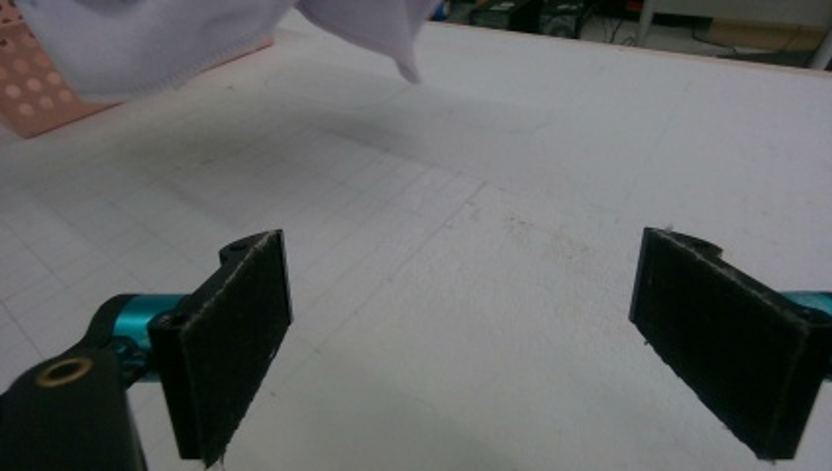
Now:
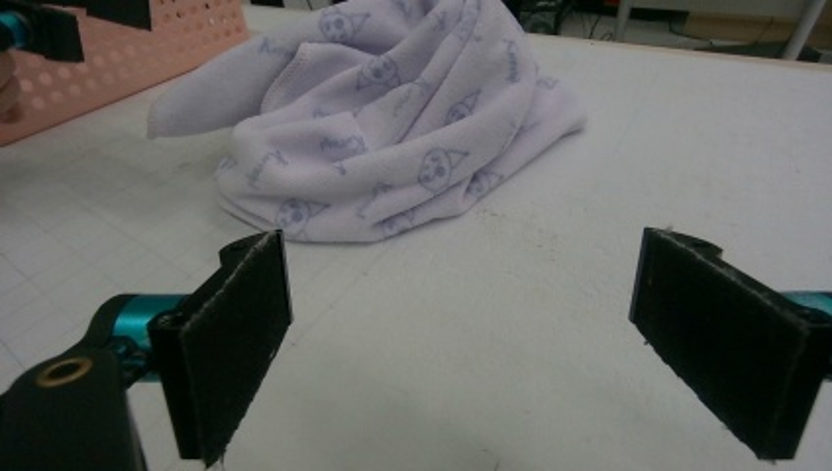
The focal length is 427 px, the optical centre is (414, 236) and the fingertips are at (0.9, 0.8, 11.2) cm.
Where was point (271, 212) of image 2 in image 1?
[295, 213]
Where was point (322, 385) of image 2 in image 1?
[346, 394]
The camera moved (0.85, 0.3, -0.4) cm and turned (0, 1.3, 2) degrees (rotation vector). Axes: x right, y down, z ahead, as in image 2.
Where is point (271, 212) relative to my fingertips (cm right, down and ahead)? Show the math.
Same point in image 1: (295, 213)
Lens distortion: small
Corrected for the turn = (295, 213) rotated by (0, -1.3, -2) degrees = (284, 217)
Parallax in x = 284 − 271 = 13 px
Pixels from centre = 284 − 414 = -130 px
Depth = (focal length × move right − pixels from centre × move ahead) ÷ parallax = (427 × 0.85 − (-130) × (-0.4)) ÷ 13 = (362.95 − 52) ÷ 13 = 310.95 ÷ 13 = 23.9 cm
Right of the camera = (x − centre x) × depth ÷ focal length = (271 − 414) × 23.9 ÷ 427 = -8.0 cm
Down from the camera = (y − centre y) × depth ÷ focal length = (212 − 236) × 23.9 ÷ 427 = -1.3 cm
Offset = (right, down, depth) − fingertips = (-8.0, -1.3, 23.9) − (0.9, 0.8, 11.2) = (-8.9, -2.1, 12.7) cm
Would the fingertips close on that exact spot? no
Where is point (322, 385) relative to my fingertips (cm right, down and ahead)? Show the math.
Same point in image 1: (346, 394)
Lens distortion: small
Corrected for the turn = (346, 394) rotated by (0, -1.3, -2) degrees = (342, 397)
Parallax in x = 342 − 322 = 20 px
Pixels from centre = 342 − 414 = -72 px
Depth = (focal length × move right − pixels from centre × move ahead) ÷ parallax = (427 × 0.85 − (-72) × (-0.4)) ÷ 20 = (362.95 − 28.8) ÷ 20 = 334.15 ÷ 20 = 16.7 cm
Right of the camera = (x − centre x) × depth ÷ focal length = (322 − 414) × 16.7 ÷ 427 = -3.6 cm
Down from the camera = (y − centre y) × depth ÷ focal length = (385 − 236) × 16.7 ÷ 427 = 5.8 cm
Offset = (right, down, depth) − fingertips = (-3.6, 5.8, 16.7) − (0.9, 0.8, 11.2) = (-4.5, 5.0, 5.5) cm
Would the fingertips close on that exact spot? no
